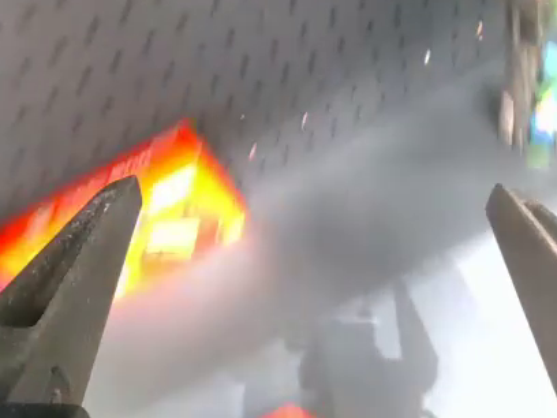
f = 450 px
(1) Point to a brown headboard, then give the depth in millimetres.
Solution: Can't see any brown headboard.
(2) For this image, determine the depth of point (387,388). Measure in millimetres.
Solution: 288
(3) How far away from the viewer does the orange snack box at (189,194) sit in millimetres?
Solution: 339
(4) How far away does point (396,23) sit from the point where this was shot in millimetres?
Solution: 363
